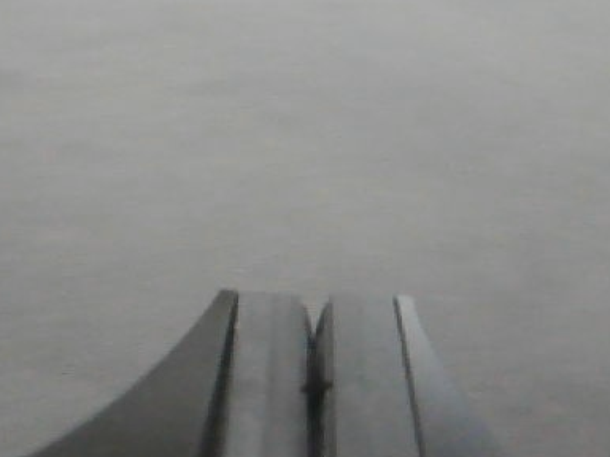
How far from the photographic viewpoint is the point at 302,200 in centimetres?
42.0

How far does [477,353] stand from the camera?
0.33 meters

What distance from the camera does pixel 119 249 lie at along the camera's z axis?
0.36 meters

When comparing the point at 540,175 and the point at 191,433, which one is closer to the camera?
the point at 191,433

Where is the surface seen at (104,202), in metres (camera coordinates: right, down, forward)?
(-0.102, -0.013, 0.399)

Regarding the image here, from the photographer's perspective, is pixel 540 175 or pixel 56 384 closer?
pixel 56 384

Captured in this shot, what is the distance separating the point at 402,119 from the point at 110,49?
240 millimetres

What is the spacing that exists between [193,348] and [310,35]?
0.53 m

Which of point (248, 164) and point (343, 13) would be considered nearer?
point (248, 164)

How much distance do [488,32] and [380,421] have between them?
669 millimetres

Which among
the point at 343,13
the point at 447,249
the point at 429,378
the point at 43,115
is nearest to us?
the point at 429,378

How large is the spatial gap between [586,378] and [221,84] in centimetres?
35.0

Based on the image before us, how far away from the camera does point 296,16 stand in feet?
2.05

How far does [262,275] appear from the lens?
39.2cm

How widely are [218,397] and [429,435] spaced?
0.02 meters

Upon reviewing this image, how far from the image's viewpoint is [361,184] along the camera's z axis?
44.1cm

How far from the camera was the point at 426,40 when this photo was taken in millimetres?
650

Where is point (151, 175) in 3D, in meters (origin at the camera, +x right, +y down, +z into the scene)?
(-0.084, -0.029, 0.430)

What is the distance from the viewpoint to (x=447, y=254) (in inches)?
15.09

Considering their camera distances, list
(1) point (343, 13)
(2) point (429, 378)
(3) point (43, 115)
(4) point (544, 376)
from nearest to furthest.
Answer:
(2) point (429, 378) → (4) point (544, 376) → (3) point (43, 115) → (1) point (343, 13)

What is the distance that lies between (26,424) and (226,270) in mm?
110

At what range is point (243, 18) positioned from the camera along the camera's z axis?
23.46 inches

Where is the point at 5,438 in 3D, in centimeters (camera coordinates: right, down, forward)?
(-10.4, 7.3, 27.8)
